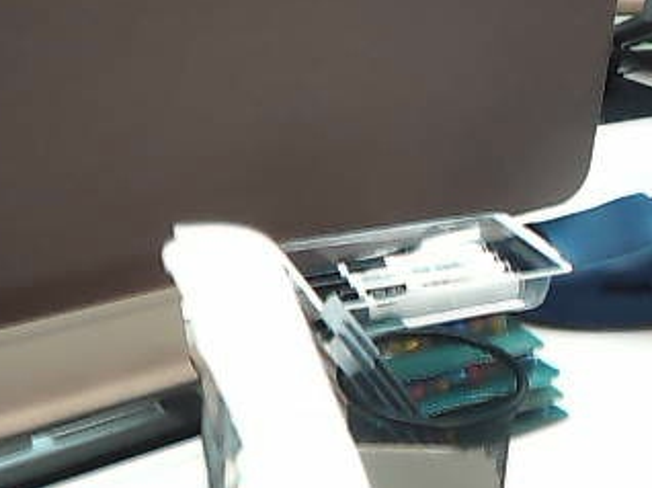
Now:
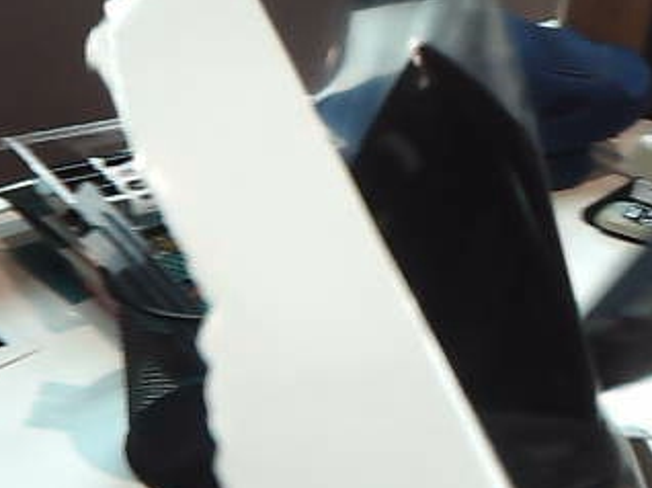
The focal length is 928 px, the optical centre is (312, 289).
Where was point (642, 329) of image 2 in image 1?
moved
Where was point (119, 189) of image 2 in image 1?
[361, 297]
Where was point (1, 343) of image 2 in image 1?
hidden
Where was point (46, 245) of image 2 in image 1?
hidden
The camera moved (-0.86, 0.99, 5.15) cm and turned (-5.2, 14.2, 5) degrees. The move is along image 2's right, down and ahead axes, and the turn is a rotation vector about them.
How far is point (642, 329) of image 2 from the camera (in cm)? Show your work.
Same point in image 1: it moved, so can't triangulate
Depth ≈ 16.7 cm
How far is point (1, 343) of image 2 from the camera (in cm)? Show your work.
Same point in image 1: hidden, so can't triangulate
Depth ≈ 50.5 cm
